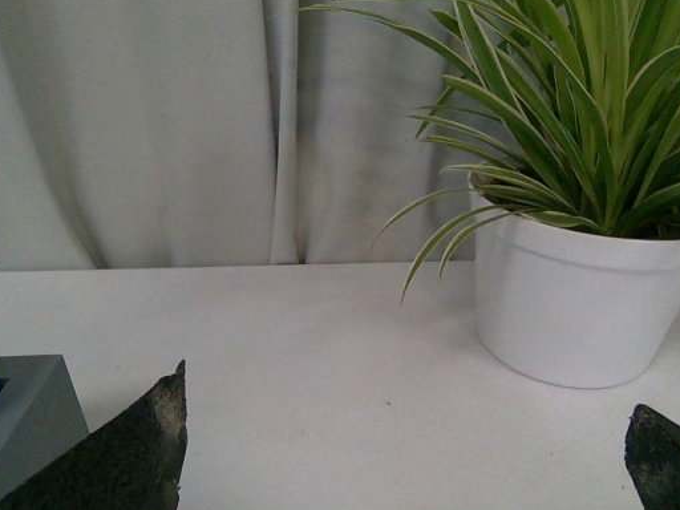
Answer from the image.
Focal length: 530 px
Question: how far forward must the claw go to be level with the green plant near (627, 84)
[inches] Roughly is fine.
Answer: 9 in

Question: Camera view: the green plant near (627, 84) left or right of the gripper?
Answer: right

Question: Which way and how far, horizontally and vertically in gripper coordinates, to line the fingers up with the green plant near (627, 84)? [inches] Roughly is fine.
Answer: right 6 in / up 1 in

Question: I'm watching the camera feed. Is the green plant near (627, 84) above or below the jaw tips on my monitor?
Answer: above

